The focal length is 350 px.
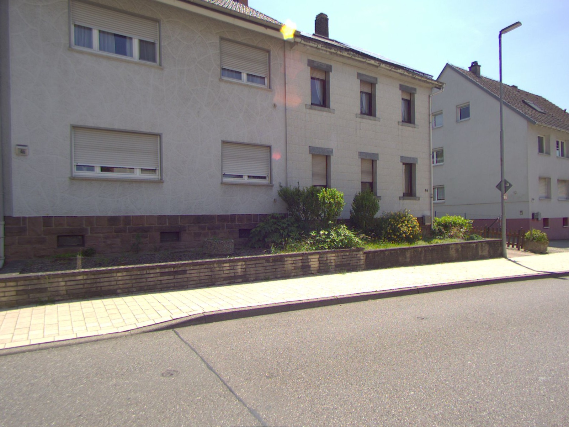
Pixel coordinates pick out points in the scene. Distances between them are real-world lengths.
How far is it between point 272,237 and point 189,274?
365 cm

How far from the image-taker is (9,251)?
7651mm

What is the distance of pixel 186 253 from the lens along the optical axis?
27.4ft

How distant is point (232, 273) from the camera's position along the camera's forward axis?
24.0 ft

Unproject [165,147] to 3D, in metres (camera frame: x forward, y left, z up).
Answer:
(9.72, 3.35, 1.79)

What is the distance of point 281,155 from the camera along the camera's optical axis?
12002 millimetres

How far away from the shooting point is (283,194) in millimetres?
11622

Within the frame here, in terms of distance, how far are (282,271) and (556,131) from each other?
25.7 meters

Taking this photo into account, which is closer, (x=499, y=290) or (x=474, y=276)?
(x=499, y=290)

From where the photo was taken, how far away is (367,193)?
40.8 ft

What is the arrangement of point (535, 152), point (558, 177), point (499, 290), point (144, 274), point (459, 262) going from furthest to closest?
point (558, 177) → point (535, 152) → point (459, 262) → point (499, 290) → point (144, 274)

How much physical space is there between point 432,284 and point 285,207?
5.70 m

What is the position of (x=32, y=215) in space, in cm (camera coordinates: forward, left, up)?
(790, 591, -4)

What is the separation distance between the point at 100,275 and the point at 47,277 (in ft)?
2.55

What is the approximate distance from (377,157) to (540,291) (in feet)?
27.1

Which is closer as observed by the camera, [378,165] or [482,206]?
[378,165]

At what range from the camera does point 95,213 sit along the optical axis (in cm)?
868

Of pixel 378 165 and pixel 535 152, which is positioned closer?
pixel 378 165

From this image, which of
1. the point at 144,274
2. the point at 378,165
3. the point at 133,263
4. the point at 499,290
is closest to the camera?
the point at 144,274

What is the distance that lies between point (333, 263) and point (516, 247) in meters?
11.1

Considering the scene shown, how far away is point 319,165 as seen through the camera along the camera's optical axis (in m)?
13.2

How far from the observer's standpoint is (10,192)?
25.3 ft

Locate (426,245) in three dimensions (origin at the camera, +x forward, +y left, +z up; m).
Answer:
(11.12, -4.39, -0.95)
